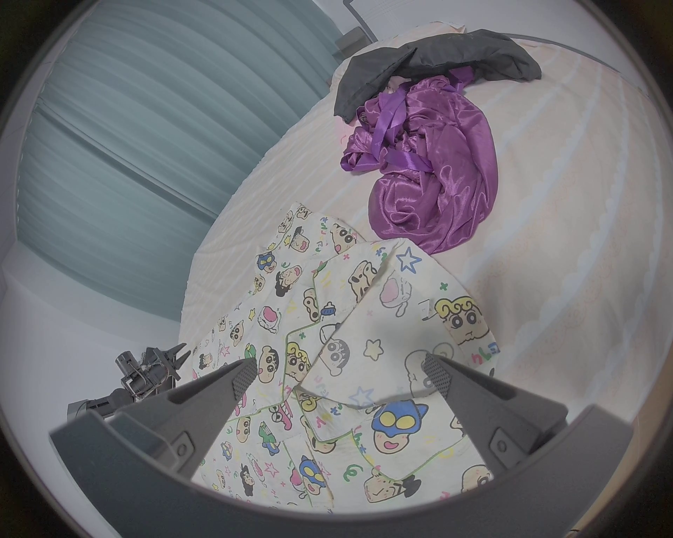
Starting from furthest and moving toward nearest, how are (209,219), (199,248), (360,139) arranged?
(209,219) → (199,248) → (360,139)

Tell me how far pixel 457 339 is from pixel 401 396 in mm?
68

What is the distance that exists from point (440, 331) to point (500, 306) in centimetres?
5.5

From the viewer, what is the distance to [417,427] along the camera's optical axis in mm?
98

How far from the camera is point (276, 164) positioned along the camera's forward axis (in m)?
0.662

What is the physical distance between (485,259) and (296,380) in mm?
239

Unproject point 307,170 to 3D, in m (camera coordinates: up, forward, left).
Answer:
(0.257, 0.432, 0.076)

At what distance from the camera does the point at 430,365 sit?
0.082 m

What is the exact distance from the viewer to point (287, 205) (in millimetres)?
413

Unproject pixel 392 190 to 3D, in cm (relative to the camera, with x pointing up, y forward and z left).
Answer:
(8.9, 19.0, -6.2)

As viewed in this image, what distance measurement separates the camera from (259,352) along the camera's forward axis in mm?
255

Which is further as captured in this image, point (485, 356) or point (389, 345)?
point (389, 345)

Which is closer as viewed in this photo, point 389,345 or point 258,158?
point 389,345

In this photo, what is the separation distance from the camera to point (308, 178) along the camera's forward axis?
0.402 metres

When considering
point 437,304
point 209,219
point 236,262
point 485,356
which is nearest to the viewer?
point 485,356

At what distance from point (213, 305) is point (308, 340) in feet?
1.461

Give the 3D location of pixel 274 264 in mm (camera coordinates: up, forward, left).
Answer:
(9, 324, 115)

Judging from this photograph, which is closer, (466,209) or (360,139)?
(466,209)

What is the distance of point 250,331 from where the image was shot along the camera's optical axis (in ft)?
0.965

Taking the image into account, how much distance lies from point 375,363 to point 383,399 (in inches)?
1.37

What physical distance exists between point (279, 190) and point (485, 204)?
1.666 feet

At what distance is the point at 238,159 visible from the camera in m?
1.108

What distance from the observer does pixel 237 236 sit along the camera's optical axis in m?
0.574
